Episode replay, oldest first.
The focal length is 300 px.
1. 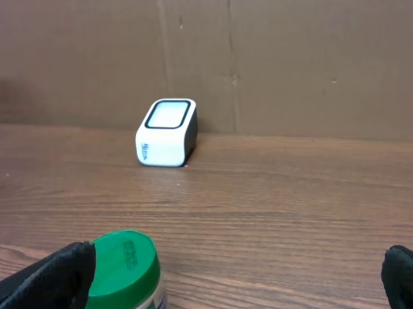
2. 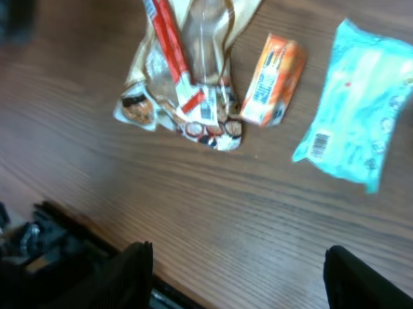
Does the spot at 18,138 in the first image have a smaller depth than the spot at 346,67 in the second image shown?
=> Nope.
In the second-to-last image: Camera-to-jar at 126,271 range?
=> 23.2 cm.
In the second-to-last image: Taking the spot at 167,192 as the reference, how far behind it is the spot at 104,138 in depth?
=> 22.3 cm.
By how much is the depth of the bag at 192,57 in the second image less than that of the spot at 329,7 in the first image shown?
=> 17.3 cm.
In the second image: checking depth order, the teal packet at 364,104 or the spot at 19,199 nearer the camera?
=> The teal packet at 364,104.
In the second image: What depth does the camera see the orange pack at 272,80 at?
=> 24.4 cm.
